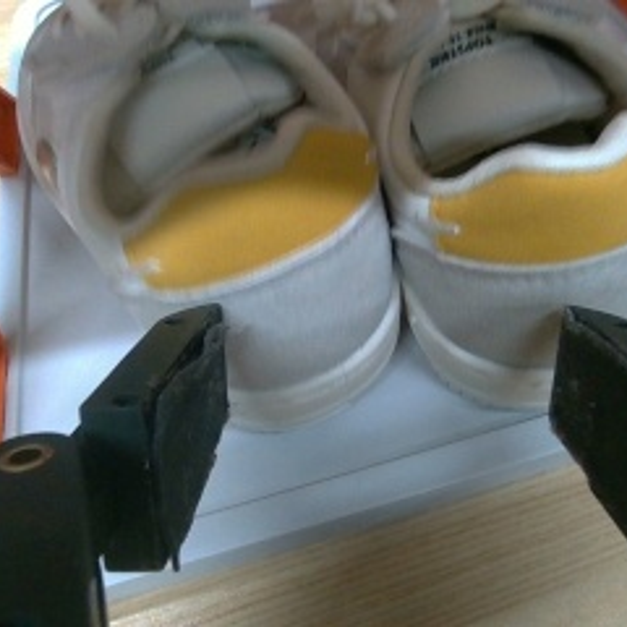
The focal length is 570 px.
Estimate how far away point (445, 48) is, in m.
0.116
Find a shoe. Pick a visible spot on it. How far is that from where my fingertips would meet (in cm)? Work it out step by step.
Where the fingertips would meet: pixel (388, 346), depth ~ 11.2 cm
Shoe: pixel (199, 150), depth ~ 9.7 cm
Ahead = object depth - fingertip depth = 9.7 - 11.2 = -1.5 cm
Right of the fingertips ~ -3.4 cm
Down from the fingertips ~ -3.5 cm
Straight-line distance = sqrt(ahead**2 + right**2 + down**2) = sqrt((-1.5)**2 + (-3.4)**2 + (-3.5)**2) = 5.1 cm
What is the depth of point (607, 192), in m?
0.089
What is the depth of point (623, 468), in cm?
7.7
